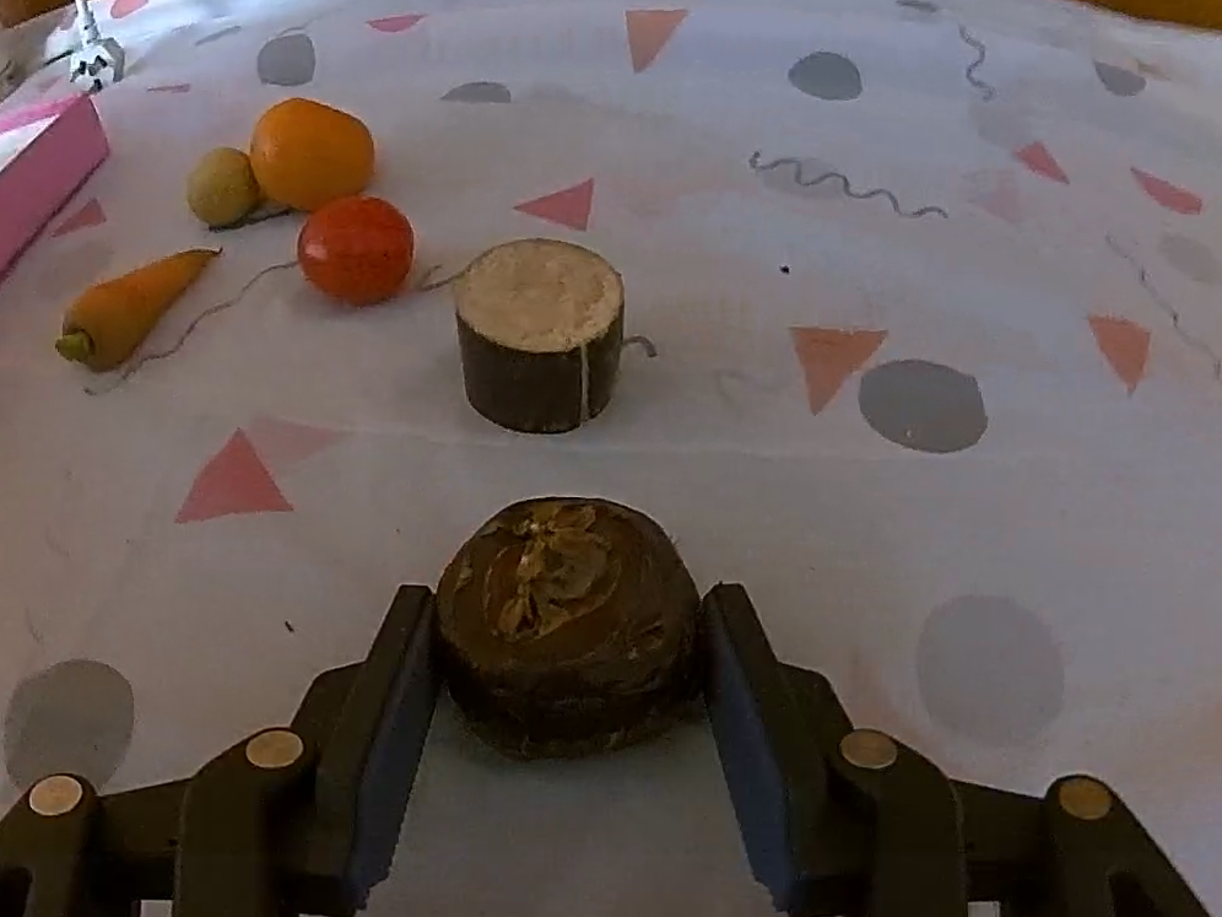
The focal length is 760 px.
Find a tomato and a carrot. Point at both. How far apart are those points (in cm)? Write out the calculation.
Tomato: at (356, 248), depth ≈ 18.0 cm
Carrot: at (111, 319), depth ≈ 17.1 cm
Gap in the image plane ≈ 6.9 cm
Depth gap = 18.0 − 17.1 = 0.9 cm
Straight-line distance = √(gap in the image plane² + depth gap²) = √(6.9² + 0.9²) = 7.0 cm
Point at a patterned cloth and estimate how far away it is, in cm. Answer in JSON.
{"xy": [1065, 381], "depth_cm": 15.6}
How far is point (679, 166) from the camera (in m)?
0.23
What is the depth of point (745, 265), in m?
0.19
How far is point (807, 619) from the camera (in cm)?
12.1
